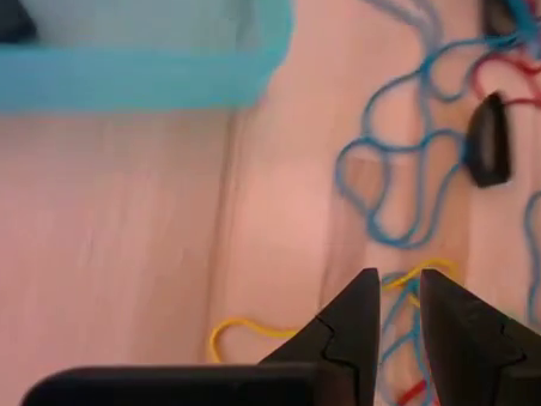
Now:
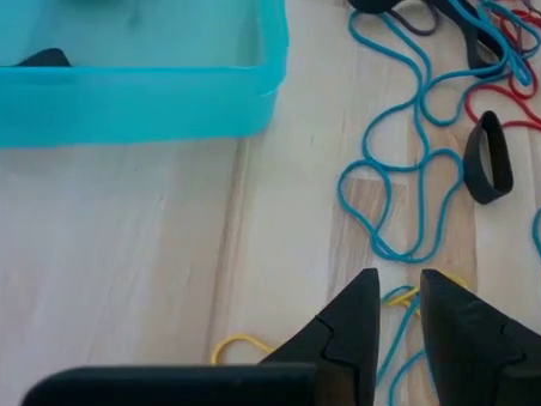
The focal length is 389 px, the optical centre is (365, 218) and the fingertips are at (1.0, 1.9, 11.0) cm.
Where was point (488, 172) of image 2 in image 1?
[488, 155]
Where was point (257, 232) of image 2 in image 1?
[252, 214]
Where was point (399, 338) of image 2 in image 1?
[390, 319]
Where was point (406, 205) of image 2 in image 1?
[404, 187]
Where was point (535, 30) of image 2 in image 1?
out of view
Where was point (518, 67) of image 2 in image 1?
[532, 37]
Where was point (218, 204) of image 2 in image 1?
[210, 181]
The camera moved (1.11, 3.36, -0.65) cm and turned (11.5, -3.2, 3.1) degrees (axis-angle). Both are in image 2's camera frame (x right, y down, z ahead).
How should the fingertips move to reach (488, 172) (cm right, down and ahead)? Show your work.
Match in image 1: (488, 155)
Lens distortion: small
With the camera's turn undone = (488, 155) rotated by (-11.5, 3.2, -3.1) degrees = (509, 226)
Disparity in y = 226 - 172 = 54 px
Pixels from centre = 226 - 218 = 8 px
Depth = (focal length × move down - pixels from centre × move ahead) / disparity = (389 × 3.36 - 8 × (-0.65)) / 54 = (1307.04 - (-5.2)) / 54 = 1312.24 / 54 = 24.3 cm
Right of the camera = (x - centre x) × depth / focal length = (488 - 365) × 24.3 / 389 = 7.7 cm
Down from the camera = (y - centre y) × depth / focal length = (172 - 218) × 24.3 / 389 = -2.9 cm
From the fingertips = (right, down, depth) - fingertips = (7.7, -2.9, 24.3) - (1.0, 1.9, 11.0) = (6.7, -4.8, 13.3) cm
Between the fingers? no
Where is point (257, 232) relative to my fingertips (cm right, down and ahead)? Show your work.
Match in image 1: (252, 214)
Lens distortion: small
With the camera's turn undone = (252, 214) rotated by (-11.5, 3.2, -3.1) degrees = (275, 298)
Disparity in y = 298 - 232 = 66 px
Pixels from centre = 298 - 218 = 80 px
Depth = (focal length × move down - pixels from centre × move ahead) / disparity = (389 × 3.36 - 80 × (-0.65)) / 66 = (1307.04 - (-52)) / 66 = 1359.04 / 66 = 20.6 cm
Right of the camera = (x - centre x) × depth / focal length = (257 - 365) × 20.6 / 389 = -5.7 cm
Down from the camera = (y - centre y) × depth / focal length = (232 - 218) × 20.6 / 389 = 0.7 cm
From the fingertips = (right, down, depth) - fingertips = (-5.7, 0.7, 20.6) - (1.0, 1.9, 11.0) = (-6.7, -1.2, 9.6) cm
Between the fingers? no
